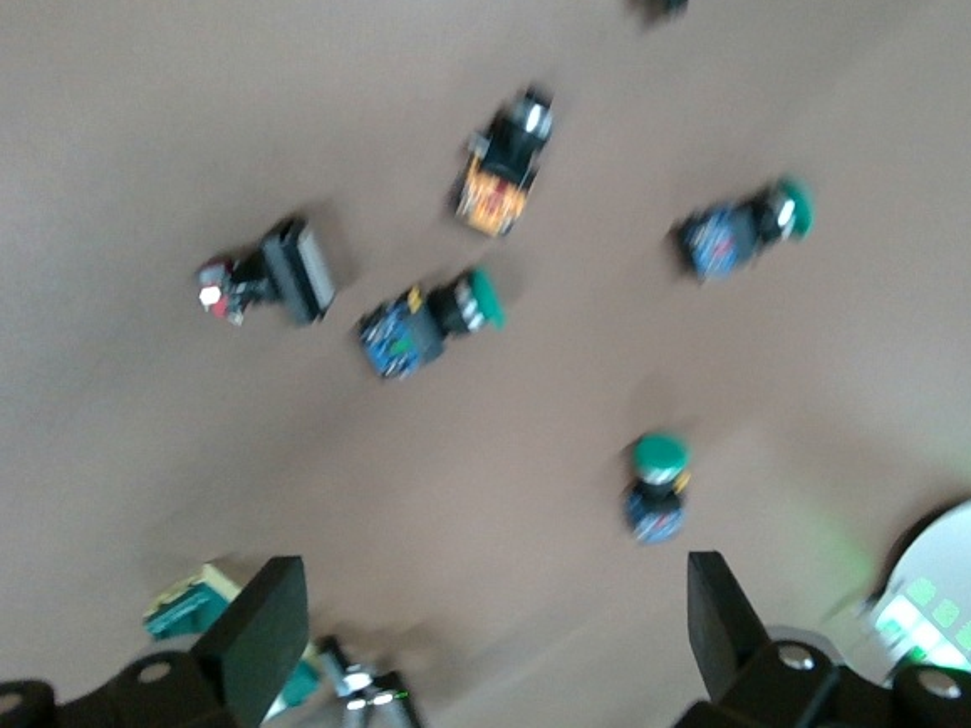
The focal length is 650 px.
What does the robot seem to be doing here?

It seems to be getting ready to pick up or sort small parts scattered on a flat surface.

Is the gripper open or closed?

The gripper is open, with a wide gap between its two black fingers.

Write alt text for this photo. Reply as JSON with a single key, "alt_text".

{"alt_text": "Slightly blurry view past two black gripper fingers of small switch-like parts scattered on a plain greyish-beige surface, with part of a white rounded object showing green lights at the lower right."}

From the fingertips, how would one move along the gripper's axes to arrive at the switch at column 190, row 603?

204 millimetres to the left, 137 millimetres down and 221 millimetres forward

